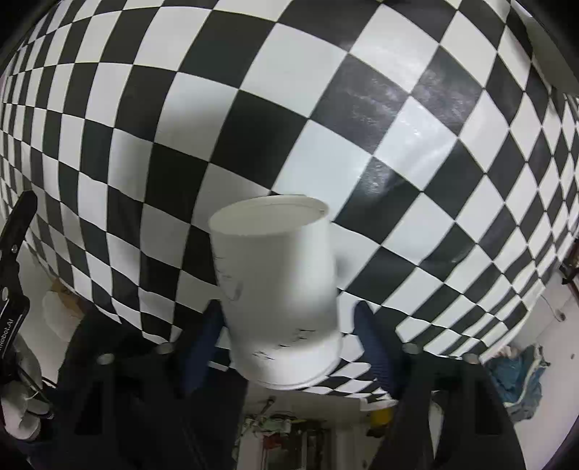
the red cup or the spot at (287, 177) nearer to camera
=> No red cup in view.
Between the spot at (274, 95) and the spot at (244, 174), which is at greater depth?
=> spot at (244, 174)
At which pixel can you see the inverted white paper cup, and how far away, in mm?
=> (277, 286), 82 mm
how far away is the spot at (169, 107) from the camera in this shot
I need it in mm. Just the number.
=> 86
